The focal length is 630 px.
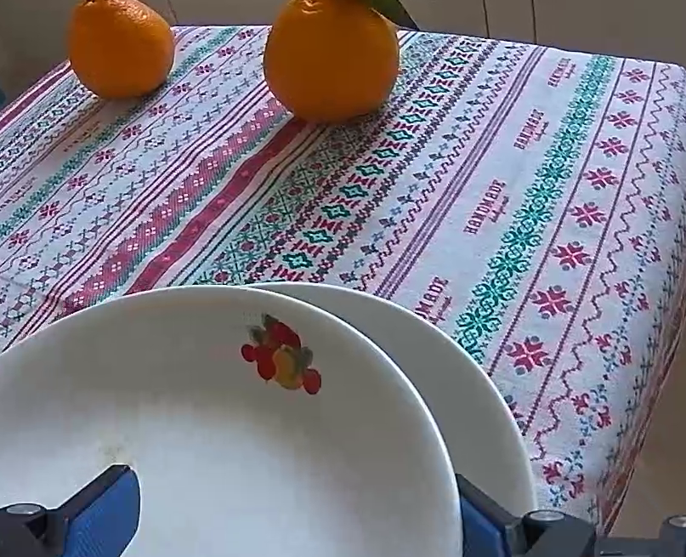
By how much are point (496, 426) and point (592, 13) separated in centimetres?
92.0

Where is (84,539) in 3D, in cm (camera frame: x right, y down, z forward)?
(-4.5, 4.6, 9.9)

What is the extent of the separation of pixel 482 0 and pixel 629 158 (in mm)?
786

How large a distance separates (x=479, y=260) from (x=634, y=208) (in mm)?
82

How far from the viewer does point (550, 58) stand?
387mm

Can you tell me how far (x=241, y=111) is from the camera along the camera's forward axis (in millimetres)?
406

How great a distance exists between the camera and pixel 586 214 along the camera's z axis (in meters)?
0.280

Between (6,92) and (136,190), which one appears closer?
(136,190)

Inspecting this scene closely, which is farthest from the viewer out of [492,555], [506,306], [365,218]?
[365,218]

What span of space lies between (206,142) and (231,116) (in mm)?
29

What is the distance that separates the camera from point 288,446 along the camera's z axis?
0.162 m

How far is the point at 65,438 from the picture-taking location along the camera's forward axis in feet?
0.580

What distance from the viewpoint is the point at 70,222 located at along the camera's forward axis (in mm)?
367

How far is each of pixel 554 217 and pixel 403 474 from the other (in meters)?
0.185

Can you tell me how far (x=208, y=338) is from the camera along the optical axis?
179 millimetres

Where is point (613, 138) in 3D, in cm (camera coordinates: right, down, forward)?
(14.6, -7.7, 31.5)

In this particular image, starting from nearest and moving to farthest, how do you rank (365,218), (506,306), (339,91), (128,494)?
(128,494)
(506,306)
(365,218)
(339,91)

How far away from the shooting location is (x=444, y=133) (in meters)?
0.348

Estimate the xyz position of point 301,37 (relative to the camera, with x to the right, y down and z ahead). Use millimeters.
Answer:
(-21, -133, 333)

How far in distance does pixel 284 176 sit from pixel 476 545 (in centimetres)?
26.6

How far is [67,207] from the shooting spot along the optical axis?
1.248 feet

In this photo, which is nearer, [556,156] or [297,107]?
[556,156]

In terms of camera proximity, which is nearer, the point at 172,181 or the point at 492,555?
the point at 492,555
